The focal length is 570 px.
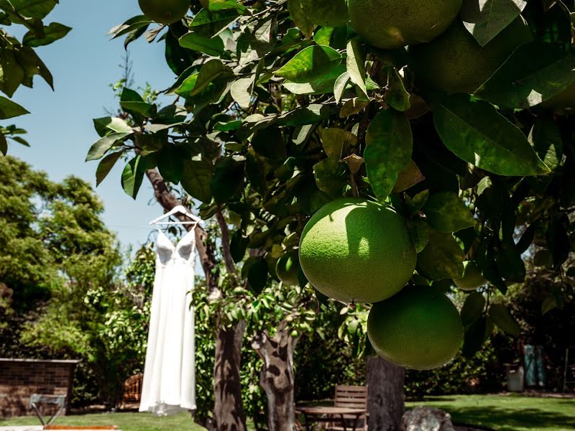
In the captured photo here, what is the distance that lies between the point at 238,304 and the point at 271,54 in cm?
341

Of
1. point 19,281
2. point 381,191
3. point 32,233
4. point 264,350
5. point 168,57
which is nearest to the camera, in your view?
point 381,191

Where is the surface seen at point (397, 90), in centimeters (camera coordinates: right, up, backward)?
(15, 17, -78)

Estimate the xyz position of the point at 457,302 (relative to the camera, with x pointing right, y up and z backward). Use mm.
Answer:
(4337, -2227, -14502)

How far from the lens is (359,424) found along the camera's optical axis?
11.3m

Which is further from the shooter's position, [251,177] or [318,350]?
[318,350]

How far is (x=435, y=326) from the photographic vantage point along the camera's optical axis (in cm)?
95

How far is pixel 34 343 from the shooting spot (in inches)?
533

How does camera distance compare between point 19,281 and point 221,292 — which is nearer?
point 221,292

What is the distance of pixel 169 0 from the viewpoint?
1359 millimetres

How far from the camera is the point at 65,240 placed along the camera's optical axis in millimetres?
19633

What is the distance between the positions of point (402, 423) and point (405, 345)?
22.4 ft

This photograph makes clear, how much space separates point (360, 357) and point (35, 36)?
2.92 m

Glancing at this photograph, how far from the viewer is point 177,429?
10.4m

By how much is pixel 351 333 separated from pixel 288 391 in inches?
71.7

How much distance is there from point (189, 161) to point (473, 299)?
36.8 inches

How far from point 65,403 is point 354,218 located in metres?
13.1

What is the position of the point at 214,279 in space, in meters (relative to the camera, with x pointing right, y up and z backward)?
(-0.72, -0.63, -5.64)

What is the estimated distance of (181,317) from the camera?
20.3 ft

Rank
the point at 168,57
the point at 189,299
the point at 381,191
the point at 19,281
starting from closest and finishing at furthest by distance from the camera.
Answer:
the point at 381,191, the point at 168,57, the point at 189,299, the point at 19,281

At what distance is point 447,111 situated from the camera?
0.81 metres

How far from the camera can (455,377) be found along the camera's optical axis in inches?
609

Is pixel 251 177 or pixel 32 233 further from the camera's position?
pixel 32 233
